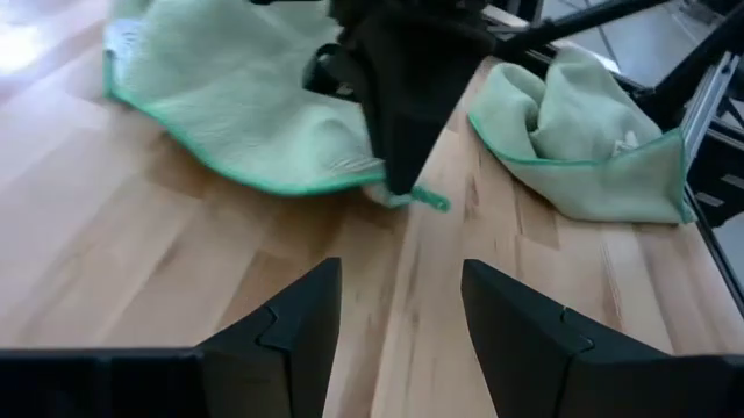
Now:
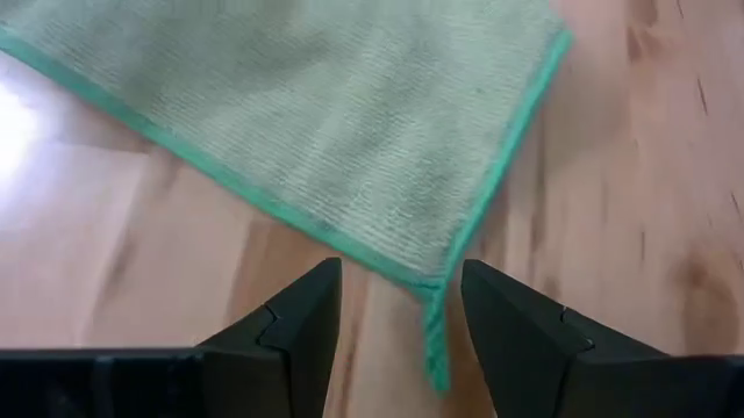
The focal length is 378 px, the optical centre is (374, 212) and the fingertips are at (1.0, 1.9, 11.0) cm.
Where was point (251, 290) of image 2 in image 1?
[246, 300]
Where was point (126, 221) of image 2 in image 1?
[175, 238]
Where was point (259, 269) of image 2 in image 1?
[255, 285]
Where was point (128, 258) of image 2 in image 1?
[173, 255]
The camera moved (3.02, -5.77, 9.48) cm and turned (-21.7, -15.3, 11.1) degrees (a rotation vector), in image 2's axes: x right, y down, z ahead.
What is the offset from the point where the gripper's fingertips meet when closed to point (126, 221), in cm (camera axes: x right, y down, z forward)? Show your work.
Match in image 1: (175, 238)
Lens distortion: small
Corrected for the turn = (175, 238) rotated by (21.7, 15.3, -11.1) degrees = (282, 122)
Parallax in x = 282 - 126 = 156 px
Pixels from centre = 282 - 374 = -92 px
Depth = (focal length * move right - pixels from centre * move ahead) / parallax = (378 * 3.02 - (-92) * 9.48) / 156 = (1141.56 - (-872.16)) / 156 = 2013.72 / 156 = 12.9 cm
Right of the camera = (x - centre x) * depth / focal length = (126 - 374) * 12.9 / 378 = -8.5 cm
Down from the camera = (y - centre y) * depth / focal length = (221 - 212) * 12.9 / 378 = 0.3 cm
From the fingertips = (right, down, depth) - fingertips = (-8.5, 0.3, 12.9) - (1.0, 1.9, 11.0) = (-9.5, -1.6, 1.9) cm
Between the fingers? no
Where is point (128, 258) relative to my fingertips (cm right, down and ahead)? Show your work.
Match in image 1: (173, 255)
Lens distortion: small
Corrected for the turn = (173, 255) rotated by (21.7, 15.3, -11.1) degrees = (285, 138)
Parallax in x = 285 - 128 = 157 px
Pixels from centre = 285 - 374 = -89 px
Depth = (focal length * move right - pixels from centre * move ahead) / parallax = (378 * 3.02 - (-89) * 9.48) / 157 = (1141.56 - (-843.72)) / 157 = 1985.28 / 157 = 12.6 cm
Right of the camera = (x - centre x) * depth / focal length = (128 - 374) * 12.6 / 378 = -8.2 cm
Down from the camera = (y - centre y) * depth / focal length = (258 - 212) * 12.6 / 378 = 1.5 cm
From the fingertips = (right, down, depth) - fingertips = (-8.2, 1.5, 12.6) - (1.0, 1.9, 11.0) = (-9.2, -0.4, 1.6) cm
Between the fingers? no
